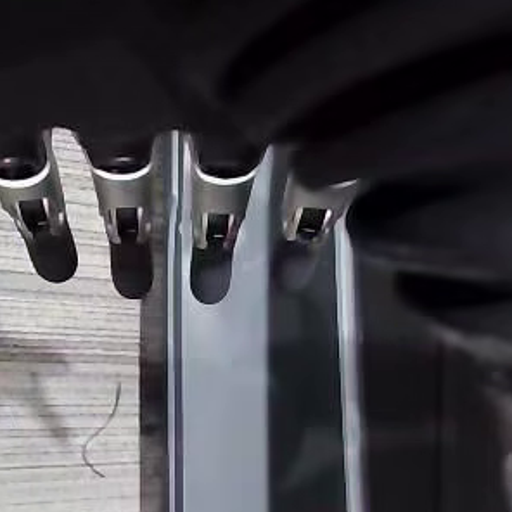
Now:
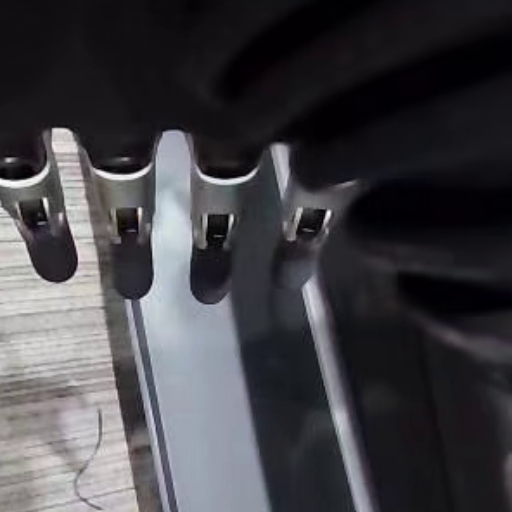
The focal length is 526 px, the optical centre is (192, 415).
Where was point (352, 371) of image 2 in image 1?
[372, 391]
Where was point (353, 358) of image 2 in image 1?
[376, 380]
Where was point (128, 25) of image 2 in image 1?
on the gripper
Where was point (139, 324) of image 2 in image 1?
[178, 308]
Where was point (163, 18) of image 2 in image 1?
on the gripper
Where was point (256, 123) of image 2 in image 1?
on the gripper
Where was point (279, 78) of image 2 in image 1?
on the gripper
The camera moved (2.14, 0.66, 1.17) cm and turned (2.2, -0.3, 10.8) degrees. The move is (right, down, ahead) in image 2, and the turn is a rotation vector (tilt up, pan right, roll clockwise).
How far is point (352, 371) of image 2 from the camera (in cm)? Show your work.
Match in image 1: (372, 391)
Lens distortion: small
Without the rotation = (372, 391) rotated by (-2.2, 0.3, -10.8) degrees = (369, 378)
Shift in x = 369 − 352 = 17 px
Pixels from centre = 369 − 192 = 177 px
Depth = (focal length × move right − pixels from centre × move ahead) ÷ shift = (526 × 2.14 − 177 × 1.17) ÷ 17 = (1125.64 − 207.09) ÷ 17 = 918.55 ÷ 17 = 54.0 cm
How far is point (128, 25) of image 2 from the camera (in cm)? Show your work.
Match in image 1: it moves with the camera, so can't triangulate
Depth by eye ≈ 6.3 cm
